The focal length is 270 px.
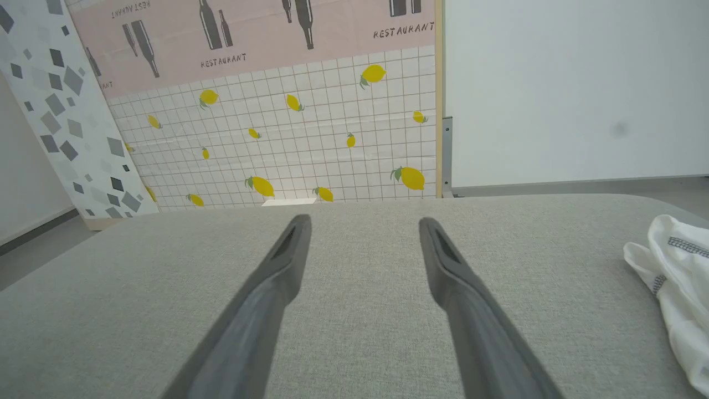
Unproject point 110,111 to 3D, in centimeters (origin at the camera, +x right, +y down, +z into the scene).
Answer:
(-100.3, -35.7, 108.4)

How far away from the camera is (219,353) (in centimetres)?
5.6

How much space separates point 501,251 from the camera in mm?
311

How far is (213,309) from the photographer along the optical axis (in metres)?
0.29

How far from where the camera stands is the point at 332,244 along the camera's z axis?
0.37 m

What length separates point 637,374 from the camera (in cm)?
17.8

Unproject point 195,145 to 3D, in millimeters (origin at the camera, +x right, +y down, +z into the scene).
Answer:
(-634, -212, 1082)

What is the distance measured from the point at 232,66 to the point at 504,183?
1112 mm

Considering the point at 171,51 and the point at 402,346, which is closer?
the point at 402,346

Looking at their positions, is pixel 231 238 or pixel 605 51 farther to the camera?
pixel 605 51

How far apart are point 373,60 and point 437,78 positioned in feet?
0.67

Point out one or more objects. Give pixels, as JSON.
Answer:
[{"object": "garment", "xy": [672, 276]}]

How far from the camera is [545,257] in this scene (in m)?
0.29

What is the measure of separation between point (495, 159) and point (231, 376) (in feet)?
3.88

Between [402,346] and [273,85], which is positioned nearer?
[402,346]

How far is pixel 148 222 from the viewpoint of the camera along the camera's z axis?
548 millimetres

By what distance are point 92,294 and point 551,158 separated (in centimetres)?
131.9

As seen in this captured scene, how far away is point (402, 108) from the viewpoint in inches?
34.65
